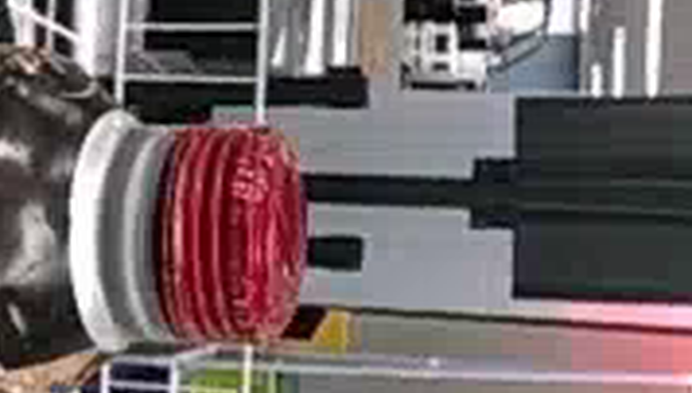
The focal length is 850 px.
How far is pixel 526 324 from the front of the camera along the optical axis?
2011mm

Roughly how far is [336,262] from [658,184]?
592 millimetres

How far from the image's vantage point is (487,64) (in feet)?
28.28

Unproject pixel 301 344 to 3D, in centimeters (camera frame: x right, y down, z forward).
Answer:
(-10.9, 35.6, 201.3)

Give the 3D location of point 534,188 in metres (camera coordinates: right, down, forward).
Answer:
(0.279, -0.011, 1.264)

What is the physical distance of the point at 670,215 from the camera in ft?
4.16

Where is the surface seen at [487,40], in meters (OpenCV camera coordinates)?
(1.431, -1.574, 8.667)

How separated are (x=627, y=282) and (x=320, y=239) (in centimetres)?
55.8

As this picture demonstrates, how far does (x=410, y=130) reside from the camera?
2.05 meters

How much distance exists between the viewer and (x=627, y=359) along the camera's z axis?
1960 millimetres

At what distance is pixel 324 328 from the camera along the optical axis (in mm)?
2023

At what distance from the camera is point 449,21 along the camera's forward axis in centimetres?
866.6

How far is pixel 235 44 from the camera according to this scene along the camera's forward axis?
230.7cm

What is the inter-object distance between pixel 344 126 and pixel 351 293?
1.349ft

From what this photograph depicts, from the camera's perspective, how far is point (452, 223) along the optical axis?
2006mm

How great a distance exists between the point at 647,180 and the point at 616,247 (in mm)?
121
